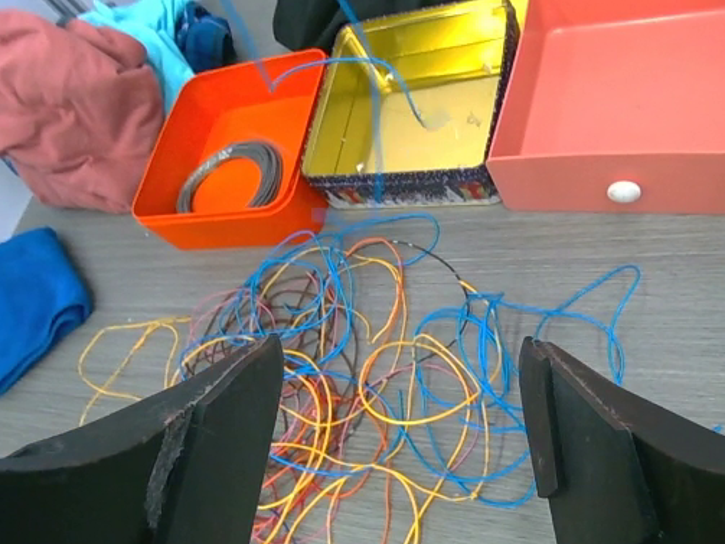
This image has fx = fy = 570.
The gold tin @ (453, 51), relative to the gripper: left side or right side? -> right
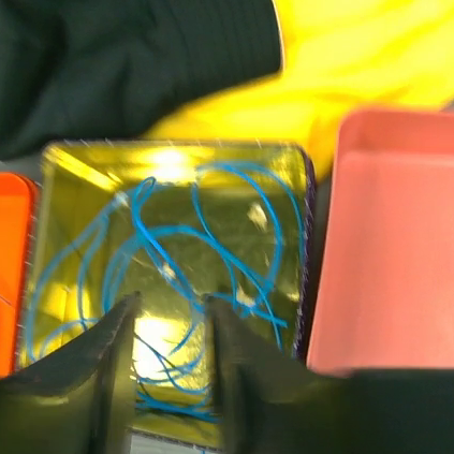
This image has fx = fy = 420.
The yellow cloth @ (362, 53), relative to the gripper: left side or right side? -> right
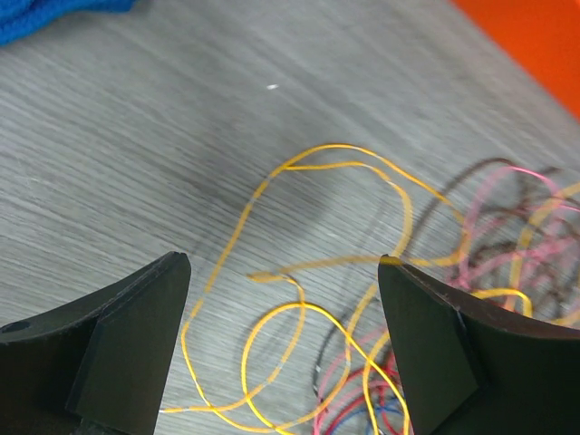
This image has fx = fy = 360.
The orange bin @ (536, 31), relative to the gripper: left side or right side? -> right
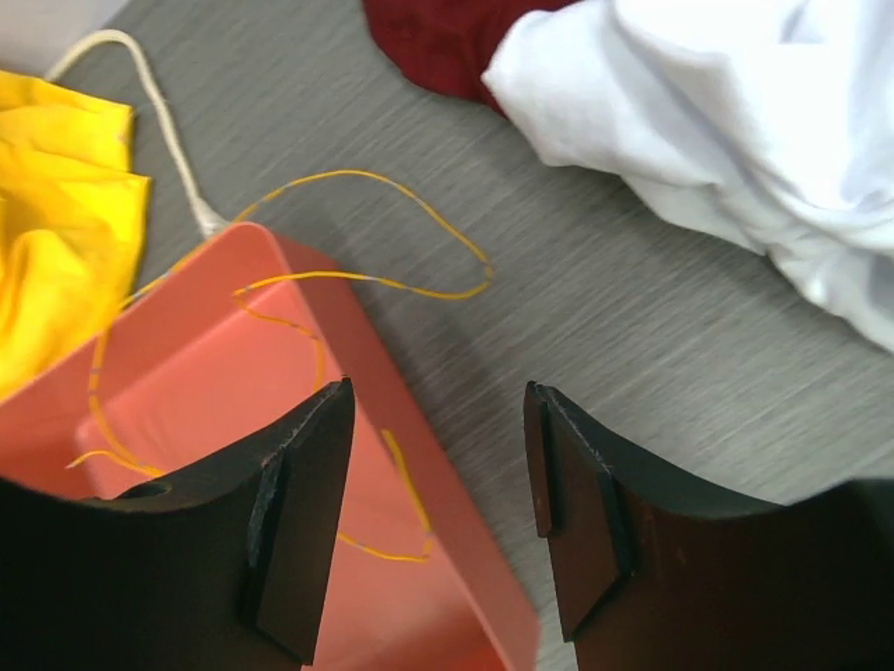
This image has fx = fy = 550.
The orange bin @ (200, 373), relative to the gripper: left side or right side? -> left
